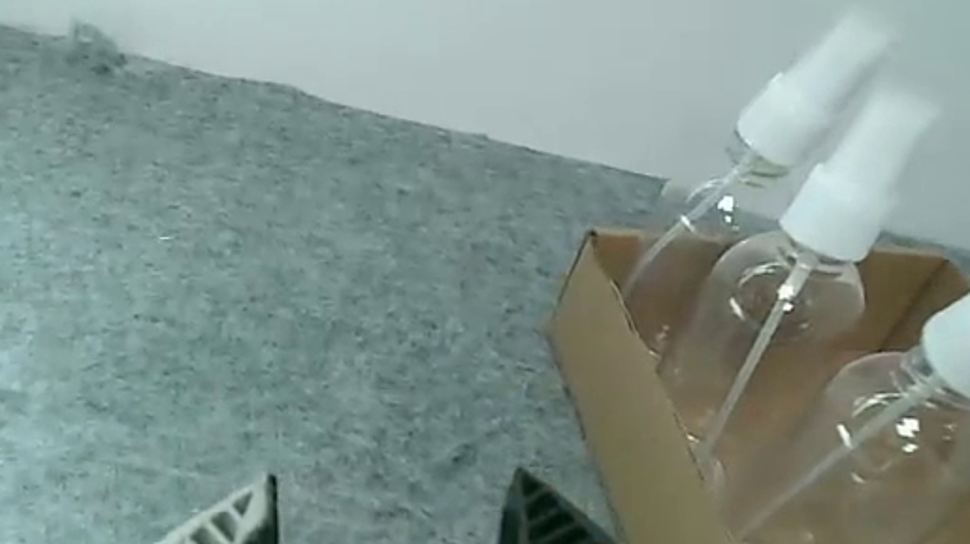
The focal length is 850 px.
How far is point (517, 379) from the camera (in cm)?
33.0
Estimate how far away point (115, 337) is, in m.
0.311
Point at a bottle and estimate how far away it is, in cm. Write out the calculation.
Location: (878, 464)
Edge pixels: (825, 388), (948, 516)
Size in pixels = √((948 - 825)² + (516 - 388)²) = 178 px
Physical size ≈ 4.2 cm
Depth = focal length × physical size / size in pixels = 850 × 4.2 / 178 = 20.1 cm
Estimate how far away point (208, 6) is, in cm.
45.4
